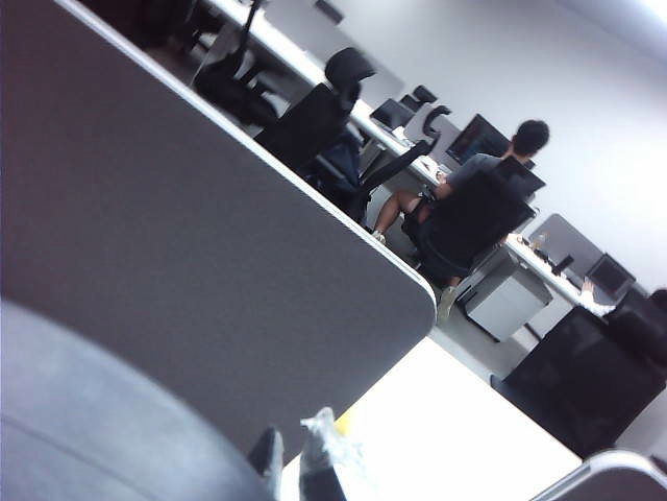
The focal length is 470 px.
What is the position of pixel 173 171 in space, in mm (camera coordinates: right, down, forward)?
(-129, -60, 369)

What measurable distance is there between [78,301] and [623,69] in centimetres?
479.2

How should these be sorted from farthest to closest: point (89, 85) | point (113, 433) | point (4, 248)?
point (4, 248) → point (89, 85) → point (113, 433)

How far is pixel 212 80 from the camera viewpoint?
2900mm

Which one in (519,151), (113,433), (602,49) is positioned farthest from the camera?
(602,49)

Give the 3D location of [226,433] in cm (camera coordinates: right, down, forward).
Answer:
(-10.8, 17.6, 45.4)

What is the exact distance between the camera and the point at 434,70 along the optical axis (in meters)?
4.57

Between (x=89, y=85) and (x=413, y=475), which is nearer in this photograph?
(x=89, y=85)

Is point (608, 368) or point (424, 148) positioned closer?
point (608, 368)

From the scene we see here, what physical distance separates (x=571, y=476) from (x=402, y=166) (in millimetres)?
2108

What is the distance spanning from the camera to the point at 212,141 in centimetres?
35.6

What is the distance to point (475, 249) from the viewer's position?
9.985ft

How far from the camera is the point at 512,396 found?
175.7 centimetres

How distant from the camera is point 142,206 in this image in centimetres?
38.2

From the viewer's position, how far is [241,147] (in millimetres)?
354

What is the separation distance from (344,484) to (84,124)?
0.37m

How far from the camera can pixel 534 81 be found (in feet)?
14.14

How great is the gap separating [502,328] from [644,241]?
139.5 cm

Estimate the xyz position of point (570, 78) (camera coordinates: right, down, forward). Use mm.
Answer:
(2045, -1505, 4216)

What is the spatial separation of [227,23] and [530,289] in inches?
116.37

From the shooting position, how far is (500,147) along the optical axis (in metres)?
3.41

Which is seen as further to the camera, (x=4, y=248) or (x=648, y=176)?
(x=648, y=176)

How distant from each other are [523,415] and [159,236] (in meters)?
1.15
